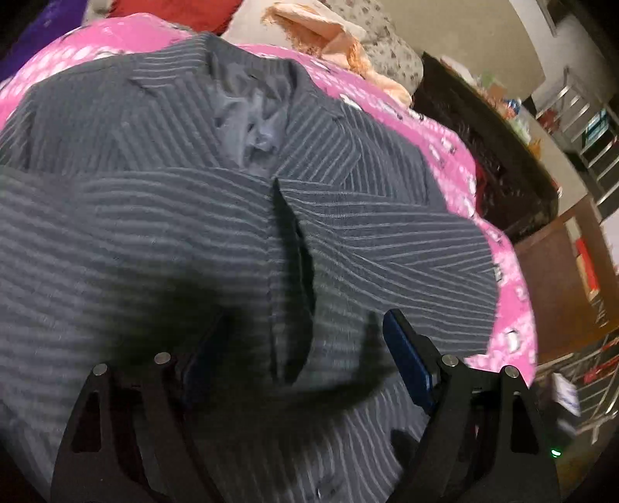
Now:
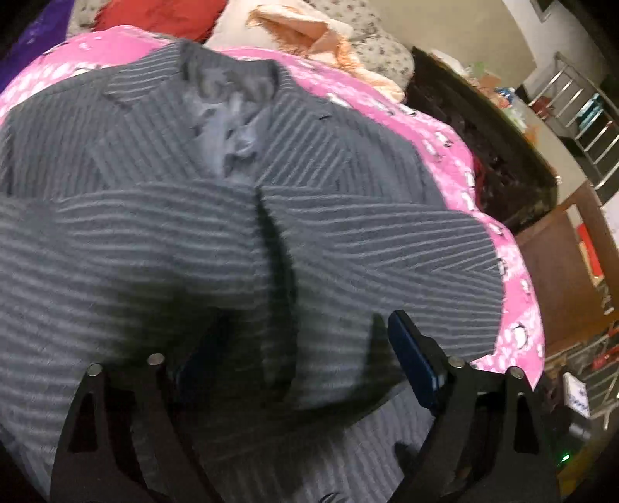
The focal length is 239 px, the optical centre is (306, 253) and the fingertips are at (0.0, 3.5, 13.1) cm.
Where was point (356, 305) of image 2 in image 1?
[365, 294]
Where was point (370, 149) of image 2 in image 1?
[379, 151]
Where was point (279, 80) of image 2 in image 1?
[298, 80]
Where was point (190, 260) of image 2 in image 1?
[208, 243]
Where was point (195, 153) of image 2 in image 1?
[217, 142]
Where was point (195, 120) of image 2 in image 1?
[218, 111]
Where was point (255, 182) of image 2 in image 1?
[271, 175]
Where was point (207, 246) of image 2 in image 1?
[225, 231]
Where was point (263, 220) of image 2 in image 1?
[278, 210]
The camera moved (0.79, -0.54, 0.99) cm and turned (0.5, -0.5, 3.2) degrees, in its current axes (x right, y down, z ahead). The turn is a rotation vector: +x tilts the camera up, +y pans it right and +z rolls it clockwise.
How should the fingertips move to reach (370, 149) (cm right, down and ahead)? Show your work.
Same point in image 1: (379, 151)
Lens distortion: too large to triangulate
Estimated depth ≈ 20.1 cm
Right of the camera ≈ 6.0 cm
Down from the camera ≈ -9.6 cm
From the fingertips = (right, down, depth) - fingertips = (6.0, -9.6, 20.1) - (0.0, 3.5, 13.1) = (6.0, -13.1, 7.0) cm
If I closed now, would that point be between the fingertips? no
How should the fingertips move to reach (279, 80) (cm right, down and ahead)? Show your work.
Same point in image 1: (298, 80)
Lens distortion: too large to triangulate
Estimated depth ≈ 16.8 cm
Right of the camera ≈ -2.3 cm
Down from the camera ≈ -15.1 cm
From the fingertips = (right, down, depth) - fingertips = (-2.3, -15.1, 16.8) - (0.0, 3.5, 13.1) = (-2.3, -18.6, 3.7) cm
If I closed now, would that point be between the fingertips? no
